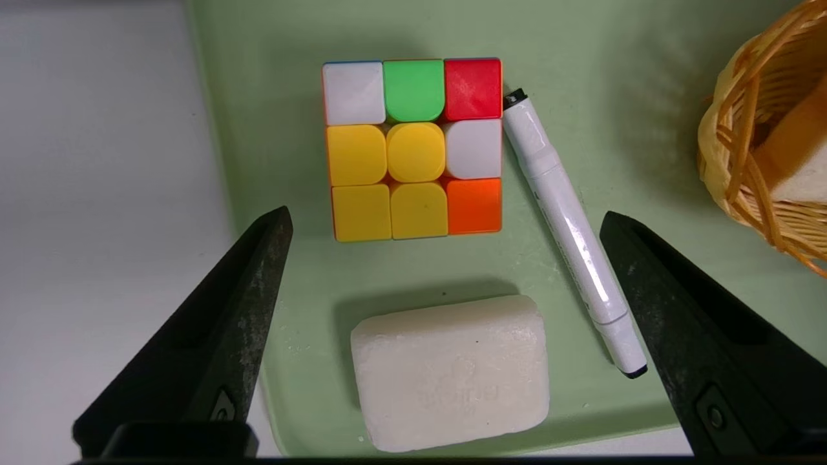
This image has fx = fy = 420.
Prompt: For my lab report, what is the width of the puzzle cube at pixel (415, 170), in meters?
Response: In reality, the puzzle cube at pixel (415, 170) is 0.055 m wide.

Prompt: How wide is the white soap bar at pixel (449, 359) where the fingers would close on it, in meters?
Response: The white soap bar at pixel (449, 359) measures 0.084 m across.

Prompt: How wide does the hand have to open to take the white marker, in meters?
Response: The true width of the white marker is 0.016 m.

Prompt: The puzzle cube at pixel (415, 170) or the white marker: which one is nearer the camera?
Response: Depth-wise, of the puzzle cube at pixel (415, 170) and the white marker, the nearer is the puzzle cube.

